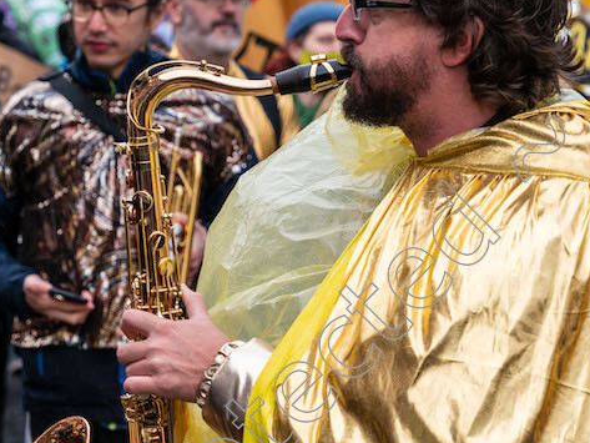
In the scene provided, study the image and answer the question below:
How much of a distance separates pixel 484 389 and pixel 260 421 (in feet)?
1.20

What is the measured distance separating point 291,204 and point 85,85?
1.59 m

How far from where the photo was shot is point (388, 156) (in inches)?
101

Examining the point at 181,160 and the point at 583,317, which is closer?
the point at 583,317

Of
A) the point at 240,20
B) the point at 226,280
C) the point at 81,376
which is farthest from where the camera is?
the point at 240,20

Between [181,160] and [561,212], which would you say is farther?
[181,160]

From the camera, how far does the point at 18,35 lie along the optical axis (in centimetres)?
847

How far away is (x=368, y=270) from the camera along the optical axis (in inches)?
87.1

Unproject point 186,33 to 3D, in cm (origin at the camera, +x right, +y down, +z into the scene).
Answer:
(-44, -76, 544)

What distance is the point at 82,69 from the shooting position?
157 inches

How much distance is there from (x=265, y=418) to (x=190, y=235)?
165 centimetres

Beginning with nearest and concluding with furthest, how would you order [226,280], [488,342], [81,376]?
[488,342]
[226,280]
[81,376]

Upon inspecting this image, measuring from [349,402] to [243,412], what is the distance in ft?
0.61

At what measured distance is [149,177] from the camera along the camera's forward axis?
2884mm

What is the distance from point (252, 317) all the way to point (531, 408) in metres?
0.62

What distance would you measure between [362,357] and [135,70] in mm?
2077

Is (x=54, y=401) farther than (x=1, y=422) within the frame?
No

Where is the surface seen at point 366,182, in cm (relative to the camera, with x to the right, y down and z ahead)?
(13, -7, 256)

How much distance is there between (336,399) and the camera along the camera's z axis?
7.03ft

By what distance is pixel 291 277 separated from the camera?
8.11 feet

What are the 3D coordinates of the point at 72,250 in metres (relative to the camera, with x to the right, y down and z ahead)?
(-0.63, 0.08, 3.85)

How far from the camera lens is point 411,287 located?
2.16 metres

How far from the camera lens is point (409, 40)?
2305 millimetres
